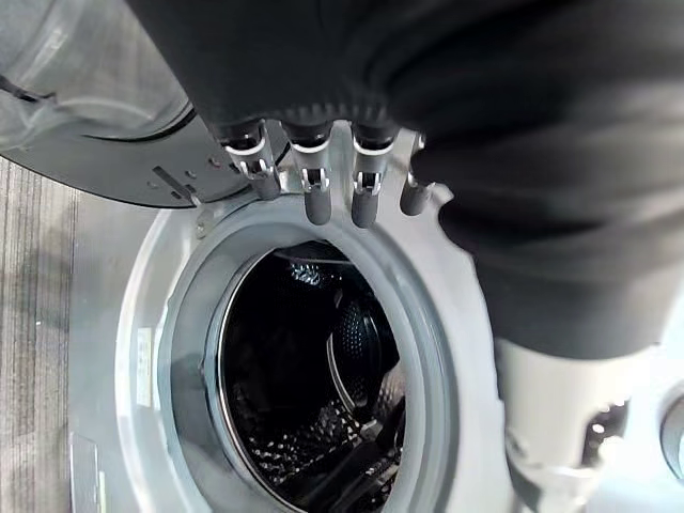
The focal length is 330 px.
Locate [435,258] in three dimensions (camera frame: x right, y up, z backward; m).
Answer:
(0.055, 0.012, -0.215)

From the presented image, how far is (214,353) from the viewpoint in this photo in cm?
40.1

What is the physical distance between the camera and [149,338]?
0.383m

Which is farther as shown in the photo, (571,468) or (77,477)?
(77,477)

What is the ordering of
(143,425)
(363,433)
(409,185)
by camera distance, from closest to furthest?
(409,185) < (143,425) < (363,433)

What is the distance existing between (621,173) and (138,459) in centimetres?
48.4

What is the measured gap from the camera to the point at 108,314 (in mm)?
425

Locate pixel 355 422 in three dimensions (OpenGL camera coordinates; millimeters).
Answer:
(9, -308, -702)

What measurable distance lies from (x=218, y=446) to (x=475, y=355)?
30.1 centimetres

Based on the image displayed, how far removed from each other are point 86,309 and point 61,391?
0.142 meters

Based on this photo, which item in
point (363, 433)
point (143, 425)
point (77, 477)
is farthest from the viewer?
point (363, 433)

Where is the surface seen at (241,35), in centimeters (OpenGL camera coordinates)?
(-2.0, 4.4, -6.1)

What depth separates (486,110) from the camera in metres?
0.052

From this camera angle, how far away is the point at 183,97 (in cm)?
22.6

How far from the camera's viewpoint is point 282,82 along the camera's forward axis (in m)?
0.071

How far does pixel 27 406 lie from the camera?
456mm

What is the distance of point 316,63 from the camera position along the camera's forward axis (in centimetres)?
6.5

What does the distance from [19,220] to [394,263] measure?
55.3 cm

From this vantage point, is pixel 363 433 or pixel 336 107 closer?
pixel 336 107

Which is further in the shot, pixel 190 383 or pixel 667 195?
pixel 190 383

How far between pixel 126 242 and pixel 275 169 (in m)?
0.367

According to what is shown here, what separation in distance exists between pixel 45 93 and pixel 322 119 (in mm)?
284

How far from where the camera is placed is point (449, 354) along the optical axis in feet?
0.675
